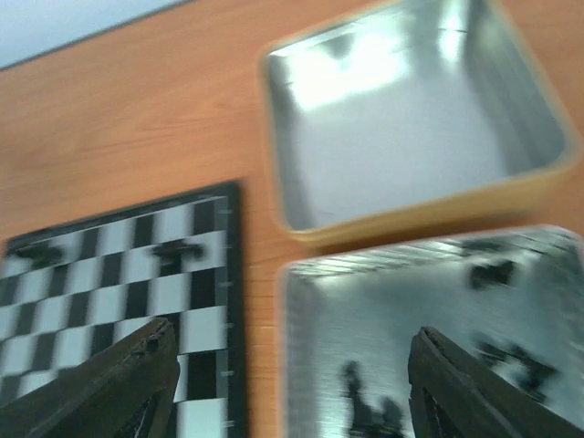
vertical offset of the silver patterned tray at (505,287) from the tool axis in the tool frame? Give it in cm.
down: 7 centimeters
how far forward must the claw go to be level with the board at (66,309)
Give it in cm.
17 centimeters
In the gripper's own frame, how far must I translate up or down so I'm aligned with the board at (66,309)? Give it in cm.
down: 15 centimeters
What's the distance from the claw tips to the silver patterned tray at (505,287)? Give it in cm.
19 centimeters
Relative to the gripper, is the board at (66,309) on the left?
yes
